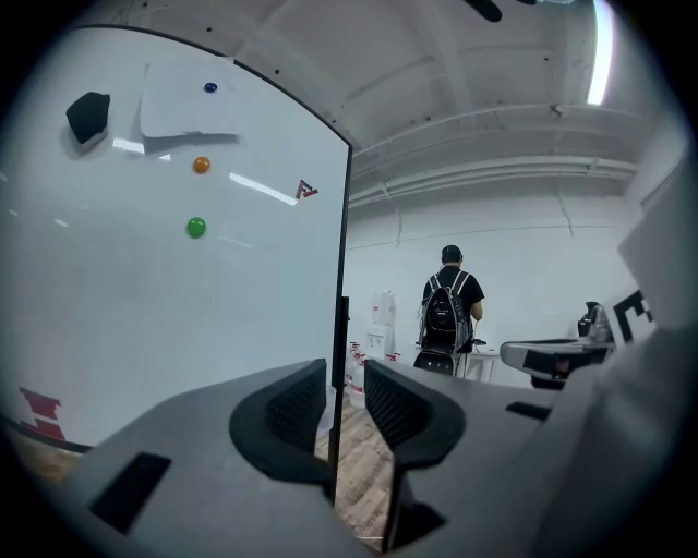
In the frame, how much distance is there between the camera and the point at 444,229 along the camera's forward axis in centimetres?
221.7

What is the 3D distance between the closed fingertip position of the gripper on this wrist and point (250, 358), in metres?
0.26

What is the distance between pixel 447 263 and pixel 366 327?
1510 millimetres

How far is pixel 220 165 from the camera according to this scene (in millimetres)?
227

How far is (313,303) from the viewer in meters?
0.39

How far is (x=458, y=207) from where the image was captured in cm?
212.1

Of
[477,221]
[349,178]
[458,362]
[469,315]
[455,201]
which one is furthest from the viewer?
[455,201]

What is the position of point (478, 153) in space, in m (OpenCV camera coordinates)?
(1.981, -1.937, 1.748)

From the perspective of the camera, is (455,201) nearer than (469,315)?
No

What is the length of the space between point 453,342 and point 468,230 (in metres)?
1.80

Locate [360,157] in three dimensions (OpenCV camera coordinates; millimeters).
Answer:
(213, -2159, 2512)

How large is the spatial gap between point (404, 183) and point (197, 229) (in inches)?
97.86

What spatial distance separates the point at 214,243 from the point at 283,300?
0.17 meters

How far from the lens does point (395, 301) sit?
8.041 feet

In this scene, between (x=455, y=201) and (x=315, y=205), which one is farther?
(x=455, y=201)

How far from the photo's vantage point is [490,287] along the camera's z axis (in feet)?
5.63

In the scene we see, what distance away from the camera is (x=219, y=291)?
236 mm

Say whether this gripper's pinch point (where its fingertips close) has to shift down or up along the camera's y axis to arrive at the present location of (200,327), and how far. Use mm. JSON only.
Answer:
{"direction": "down", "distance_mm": 24}

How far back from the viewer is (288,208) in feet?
1.13

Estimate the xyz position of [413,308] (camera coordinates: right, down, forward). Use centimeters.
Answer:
(94.4, 42.4, 226.2)

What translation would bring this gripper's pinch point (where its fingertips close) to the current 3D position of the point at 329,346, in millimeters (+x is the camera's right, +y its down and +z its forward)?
(-57, 123, 307)

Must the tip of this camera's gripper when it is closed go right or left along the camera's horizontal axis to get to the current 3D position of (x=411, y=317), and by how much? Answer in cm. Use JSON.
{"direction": "right", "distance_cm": 90.3}

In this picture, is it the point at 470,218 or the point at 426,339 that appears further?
the point at 470,218

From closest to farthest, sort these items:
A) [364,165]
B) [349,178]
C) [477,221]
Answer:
[349,178], [477,221], [364,165]

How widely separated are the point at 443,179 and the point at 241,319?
2.54 meters

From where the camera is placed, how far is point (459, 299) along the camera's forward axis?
1.08 m

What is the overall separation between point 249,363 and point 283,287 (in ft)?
0.54
